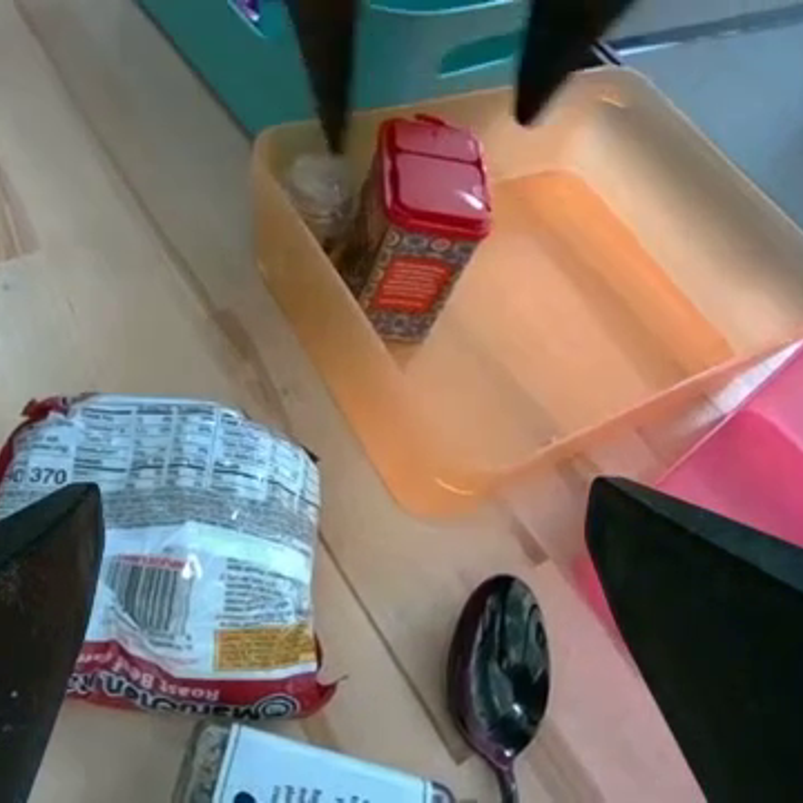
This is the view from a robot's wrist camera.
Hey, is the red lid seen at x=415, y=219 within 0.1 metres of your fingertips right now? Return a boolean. False
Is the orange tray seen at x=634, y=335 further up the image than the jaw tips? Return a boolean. True.
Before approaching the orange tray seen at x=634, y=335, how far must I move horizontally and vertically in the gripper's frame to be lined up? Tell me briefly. Shift 0.175 metres right and 0.054 metres down.
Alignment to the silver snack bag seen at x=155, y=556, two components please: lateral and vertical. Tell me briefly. Slide 0.058 metres left and 0.080 metres down.
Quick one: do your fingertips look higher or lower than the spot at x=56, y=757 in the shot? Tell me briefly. In the shot, the fingertips appear higher than the spot at x=56, y=757.
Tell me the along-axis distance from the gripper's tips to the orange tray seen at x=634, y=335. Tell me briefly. About 0.290 metres.
